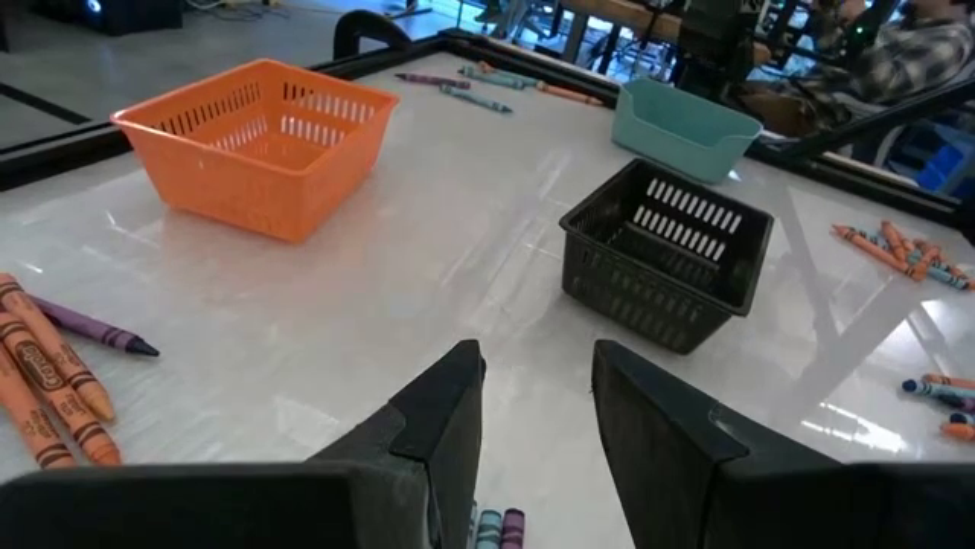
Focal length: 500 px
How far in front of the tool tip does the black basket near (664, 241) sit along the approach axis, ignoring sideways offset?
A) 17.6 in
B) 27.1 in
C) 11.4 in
C
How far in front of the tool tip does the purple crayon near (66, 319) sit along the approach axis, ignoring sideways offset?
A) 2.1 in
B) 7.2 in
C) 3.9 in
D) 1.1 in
C
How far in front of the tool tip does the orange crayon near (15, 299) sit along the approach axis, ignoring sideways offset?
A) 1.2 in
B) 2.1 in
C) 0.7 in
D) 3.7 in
D
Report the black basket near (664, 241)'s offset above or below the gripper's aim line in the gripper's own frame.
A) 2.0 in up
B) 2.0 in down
B
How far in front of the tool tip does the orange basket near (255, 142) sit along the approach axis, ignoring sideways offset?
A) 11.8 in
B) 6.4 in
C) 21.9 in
A
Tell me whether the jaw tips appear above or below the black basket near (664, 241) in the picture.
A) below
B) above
A
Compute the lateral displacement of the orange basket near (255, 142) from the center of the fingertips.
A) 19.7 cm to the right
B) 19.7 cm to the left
B
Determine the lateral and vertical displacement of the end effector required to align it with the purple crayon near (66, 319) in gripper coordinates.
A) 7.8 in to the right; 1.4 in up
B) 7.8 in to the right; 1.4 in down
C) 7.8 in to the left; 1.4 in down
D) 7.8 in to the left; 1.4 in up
C
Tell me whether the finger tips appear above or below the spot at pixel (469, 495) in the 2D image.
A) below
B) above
B
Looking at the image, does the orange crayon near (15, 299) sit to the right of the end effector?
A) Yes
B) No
B
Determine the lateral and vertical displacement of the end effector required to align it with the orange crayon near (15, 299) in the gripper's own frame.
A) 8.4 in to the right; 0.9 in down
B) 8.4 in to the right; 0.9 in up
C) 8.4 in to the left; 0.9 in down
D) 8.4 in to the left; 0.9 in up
C
